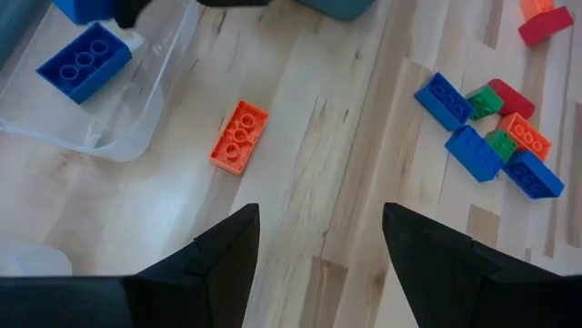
Q: To set a block down between the blue brick at column 89, row 60 and the green block at column 484, row 98 in the image, which side of the green block at column 484, row 98 should it go on, left or right?
A: left
Q: Would nudging the green block at column 484, row 98 a little to the left in the camera's view make the gap between the green block at column 484, row 98 and the gripper smaller or larger?
A: smaller
Q: After a horizontal flip of this photo, the gripper would be on which side of the blue brick at column 89, row 60: left or right?
A: left
Q: Taking image rows numbered from the bottom, is the row of the blue brick at column 89, row 60 minus the row of the orange block at column 241, row 133 negative or positive?
A: positive
